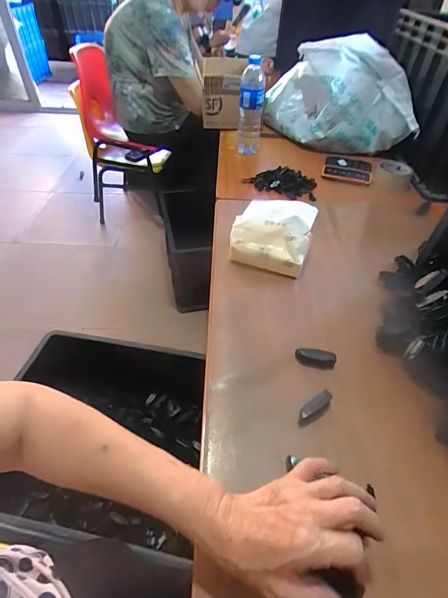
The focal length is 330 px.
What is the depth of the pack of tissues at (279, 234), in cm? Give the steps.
Edges: (233, 222), (310, 244)
Real size ~ 14.9 cm
Size in the image = sqrt((310 - 233)**2 + (244 - 222)**2) = 80 px
Distance = focal length * real size / size in the image = 330 * 14.9 / 80 = 61.5 cm
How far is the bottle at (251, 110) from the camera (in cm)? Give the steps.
Edges: (255, 54), (247, 154)
Real size ~ 28.5 cm
Size in the image = sqrt((255 - 247)**2 + (154 - 54)**2) = 100 px
Distance = focal length * real size / size in the image = 330 * 28.5 / 100 = 94.0 cm
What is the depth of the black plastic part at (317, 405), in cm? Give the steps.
Edges: (299, 415), (331, 395)
Real size ~ 4.9 cm
Size in the image = sqrt((331 - 299)**2 + (415 - 395)**2) = 38 px
Distance = focal length * real size / size in the image = 330 * 4.9 / 38 = 42.6 cm
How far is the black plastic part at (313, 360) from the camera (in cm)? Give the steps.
Edges: (294, 354), (336, 362)
Real size ~ 6.1 cm
Size in the image = sqrt((336 - 294)**2 + (362 - 354)**2) = 43 px
Distance = focal length * real size / size in the image = 330 * 6.1 / 43 = 46.8 cm
